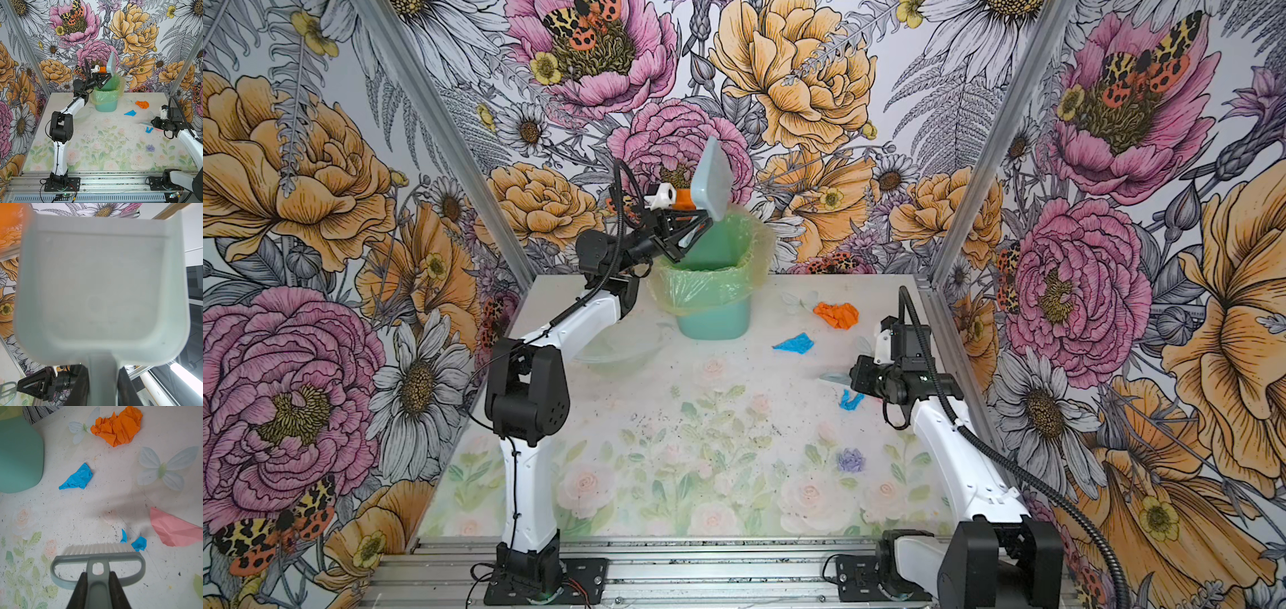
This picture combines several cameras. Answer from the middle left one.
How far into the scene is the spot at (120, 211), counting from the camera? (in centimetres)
60.0 cm
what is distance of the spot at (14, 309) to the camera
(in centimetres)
8.6 cm
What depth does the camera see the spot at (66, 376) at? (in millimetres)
428 mm
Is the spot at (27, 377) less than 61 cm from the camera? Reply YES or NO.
YES
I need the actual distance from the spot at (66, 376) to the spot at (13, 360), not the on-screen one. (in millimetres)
374 mm
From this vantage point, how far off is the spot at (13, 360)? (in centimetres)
60.8 cm
